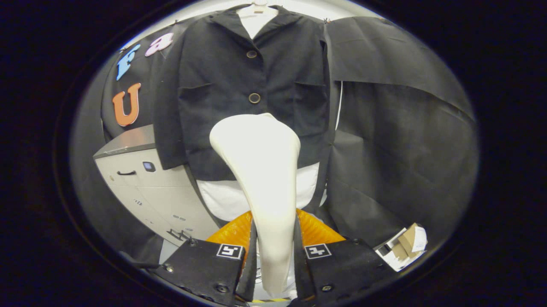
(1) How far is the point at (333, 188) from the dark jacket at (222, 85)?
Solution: 97.0 cm
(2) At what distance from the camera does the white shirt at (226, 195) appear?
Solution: 30.2 cm
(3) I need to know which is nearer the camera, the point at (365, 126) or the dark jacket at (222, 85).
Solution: The dark jacket at (222, 85)
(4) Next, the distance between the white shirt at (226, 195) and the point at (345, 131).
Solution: 83.6 cm
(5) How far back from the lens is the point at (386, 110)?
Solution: 50.8 cm
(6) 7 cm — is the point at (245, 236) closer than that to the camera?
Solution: Nope
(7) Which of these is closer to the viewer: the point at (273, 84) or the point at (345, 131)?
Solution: The point at (273, 84)
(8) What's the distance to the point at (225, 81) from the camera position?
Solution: 20.3 cm
